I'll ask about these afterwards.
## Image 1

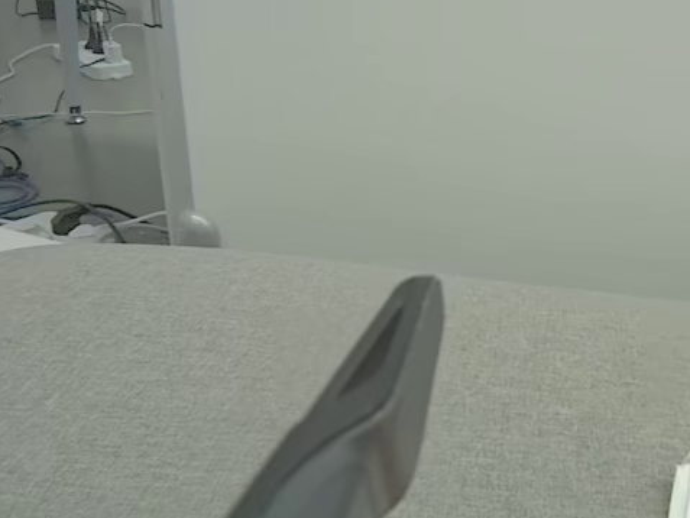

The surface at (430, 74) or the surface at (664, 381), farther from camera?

The surface at (430, 74).

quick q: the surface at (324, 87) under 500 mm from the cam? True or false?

False.

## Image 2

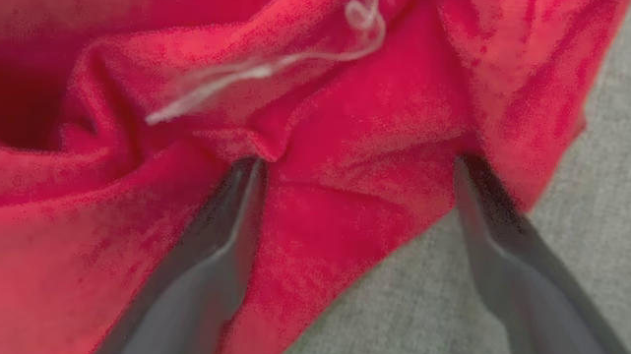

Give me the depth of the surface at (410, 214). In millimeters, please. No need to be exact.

Around 106 mm.

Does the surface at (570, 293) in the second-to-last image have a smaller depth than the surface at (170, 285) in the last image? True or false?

False.

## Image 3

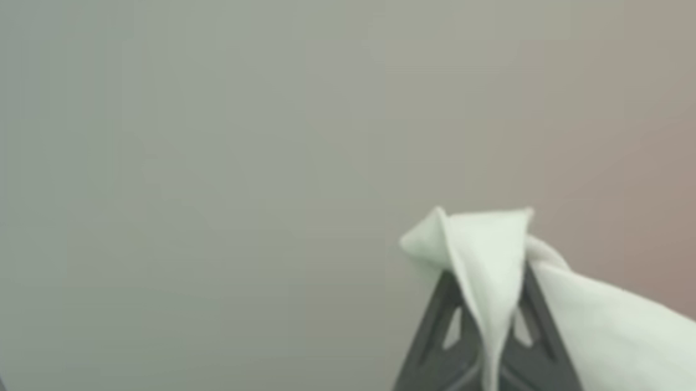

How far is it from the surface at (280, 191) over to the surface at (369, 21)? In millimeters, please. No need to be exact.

Around 100 mm.

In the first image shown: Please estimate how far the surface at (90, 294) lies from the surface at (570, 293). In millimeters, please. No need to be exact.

Around 270 mm.

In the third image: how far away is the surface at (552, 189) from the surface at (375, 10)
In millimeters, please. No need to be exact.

Around 120 mm.

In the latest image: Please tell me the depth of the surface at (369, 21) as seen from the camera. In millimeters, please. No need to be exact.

Around 271 mm.

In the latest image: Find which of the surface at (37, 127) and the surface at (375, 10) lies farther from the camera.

The surface at (37, 127).

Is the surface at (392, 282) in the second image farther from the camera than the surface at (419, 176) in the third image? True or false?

False.

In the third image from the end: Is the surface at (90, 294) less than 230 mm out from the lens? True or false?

False.

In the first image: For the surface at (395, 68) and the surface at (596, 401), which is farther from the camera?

The surface at (395, 68).

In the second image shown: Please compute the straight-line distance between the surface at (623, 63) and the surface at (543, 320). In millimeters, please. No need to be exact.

Around 74 mm.

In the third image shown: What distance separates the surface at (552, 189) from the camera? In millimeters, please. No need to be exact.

Around 293 mm.

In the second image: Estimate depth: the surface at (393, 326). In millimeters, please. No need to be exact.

Around 107 mm.

